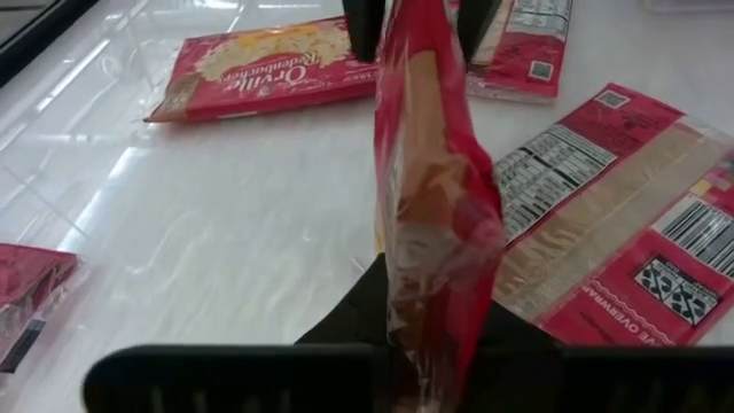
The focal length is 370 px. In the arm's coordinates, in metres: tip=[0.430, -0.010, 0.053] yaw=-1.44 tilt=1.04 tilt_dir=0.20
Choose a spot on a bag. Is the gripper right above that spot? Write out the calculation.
Bag: at (430, 195)
Where the gripper would land: (404, 275)
Gap right in the image ≈ 0.006 m
Gap up in the image ≈ -0.019 m, after correcting for the viewing angle (in raw pixels, the point is above the landing spot)
Image right, in the arm's axes = (cos(yaw), sin(yaw)) = (cos(-1.44), sin(-1.44)) = (0.130, -0.991)
Image up, in the arm's axes = (-sin(yaw), cos(yaw)) = (0.991, 0.130)
Move = gap right × image right + gap up × image up = 0.006 × (0.130, -0.991) + (-0.019) × (0.991, 0.130) = (-0.018, -0.008) m
Goal = tip + move = (0.430, -0.010) + (-0.018, -0.008) = (0.412, -0.018) m
Distance to move = √((-0.018)² + (-0.008)²) = 0.01970 m
Lined up (within 0.02 m)? 0.01970 < 0.02, so yes
